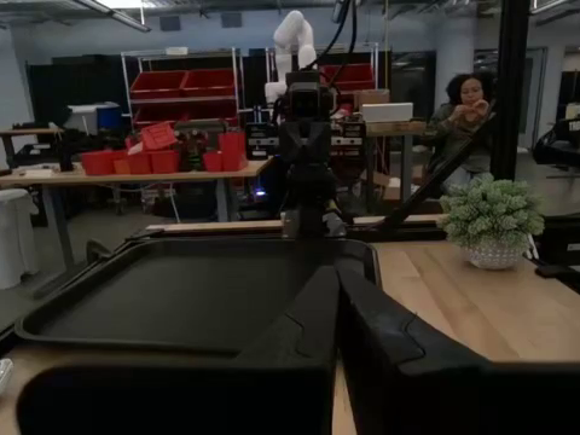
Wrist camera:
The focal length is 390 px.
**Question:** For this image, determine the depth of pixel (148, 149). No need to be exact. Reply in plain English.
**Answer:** 251 cm or so.

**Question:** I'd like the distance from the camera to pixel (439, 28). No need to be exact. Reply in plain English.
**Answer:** That's 466 cm.

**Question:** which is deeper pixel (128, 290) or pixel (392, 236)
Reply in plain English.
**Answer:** The more distant is pixel (392, 236).

